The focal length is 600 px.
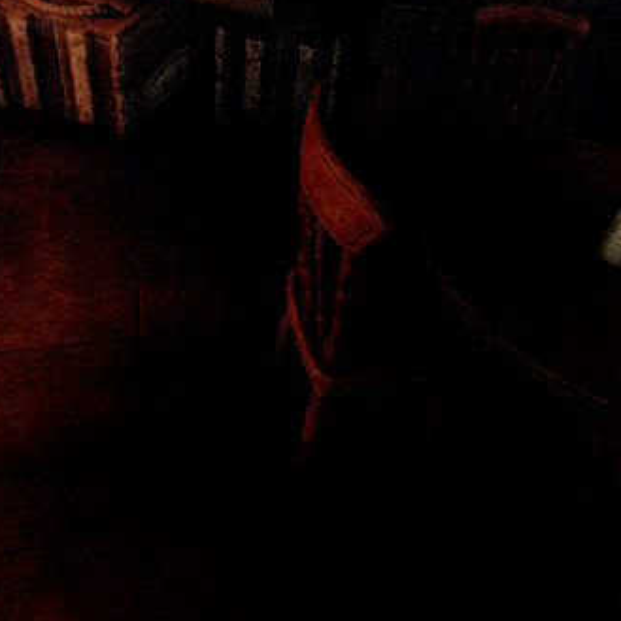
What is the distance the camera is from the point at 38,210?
2905 millimetres

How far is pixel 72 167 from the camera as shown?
310 cm

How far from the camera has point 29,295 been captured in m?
2.59

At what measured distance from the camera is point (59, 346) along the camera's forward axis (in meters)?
2.45

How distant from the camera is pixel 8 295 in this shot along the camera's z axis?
258 centimetres

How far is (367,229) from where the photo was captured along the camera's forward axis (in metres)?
1.32

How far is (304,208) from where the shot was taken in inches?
66.6

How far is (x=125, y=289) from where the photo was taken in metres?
2.66

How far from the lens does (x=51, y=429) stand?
2.22 metres
